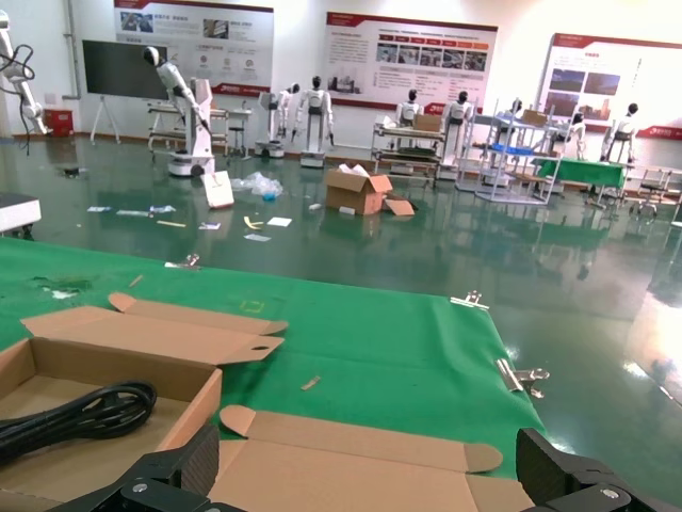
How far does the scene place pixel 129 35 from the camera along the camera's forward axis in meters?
6.508

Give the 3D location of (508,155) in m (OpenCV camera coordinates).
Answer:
(2.606, -1.630, 6.547)

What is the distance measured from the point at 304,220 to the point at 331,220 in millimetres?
296

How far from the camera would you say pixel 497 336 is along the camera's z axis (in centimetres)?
72.0

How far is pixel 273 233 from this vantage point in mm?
3754

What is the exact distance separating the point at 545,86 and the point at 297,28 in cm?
377.5

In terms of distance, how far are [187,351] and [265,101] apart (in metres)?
6.737

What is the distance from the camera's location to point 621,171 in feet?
18.744

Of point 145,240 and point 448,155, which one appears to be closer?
point 145,240

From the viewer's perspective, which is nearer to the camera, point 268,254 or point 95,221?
point 268,254

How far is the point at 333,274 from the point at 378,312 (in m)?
2.248

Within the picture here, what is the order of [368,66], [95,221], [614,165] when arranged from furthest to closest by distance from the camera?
[368,66]
[614,165]
[95,221]

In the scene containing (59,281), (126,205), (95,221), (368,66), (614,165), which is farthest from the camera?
(368,66)

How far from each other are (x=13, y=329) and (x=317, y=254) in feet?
9.142

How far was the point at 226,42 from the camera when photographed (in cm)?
643.4

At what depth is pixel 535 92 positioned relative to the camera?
6.144 metres

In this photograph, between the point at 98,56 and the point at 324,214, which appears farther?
the point at 98,56

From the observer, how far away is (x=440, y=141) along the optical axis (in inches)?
258.75

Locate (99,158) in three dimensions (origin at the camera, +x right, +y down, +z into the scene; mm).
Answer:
(-3540, -1459, 6015)

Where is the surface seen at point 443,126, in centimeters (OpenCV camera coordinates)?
(155.6, -204.9, 644.9)

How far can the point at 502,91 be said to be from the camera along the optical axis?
20.379ft

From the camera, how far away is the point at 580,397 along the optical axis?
195.7 centimetres

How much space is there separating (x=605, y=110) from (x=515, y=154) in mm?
1430
